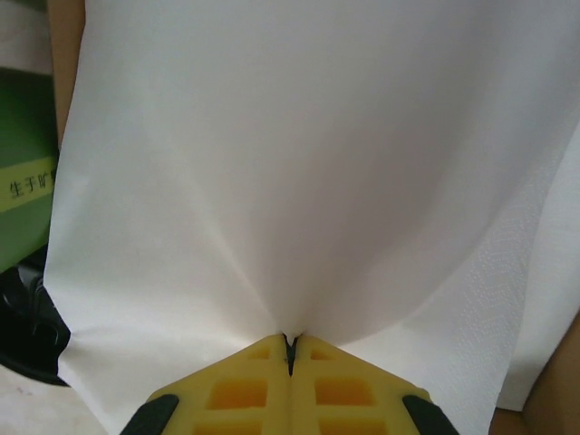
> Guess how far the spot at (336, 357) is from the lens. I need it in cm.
7.7 cm
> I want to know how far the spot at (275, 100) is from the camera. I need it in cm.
12.8 cm
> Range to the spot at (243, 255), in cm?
13.8 cm
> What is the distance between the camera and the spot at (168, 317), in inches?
5.7 in
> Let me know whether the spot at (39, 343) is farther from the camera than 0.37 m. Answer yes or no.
No
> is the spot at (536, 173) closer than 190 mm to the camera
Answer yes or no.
Yes
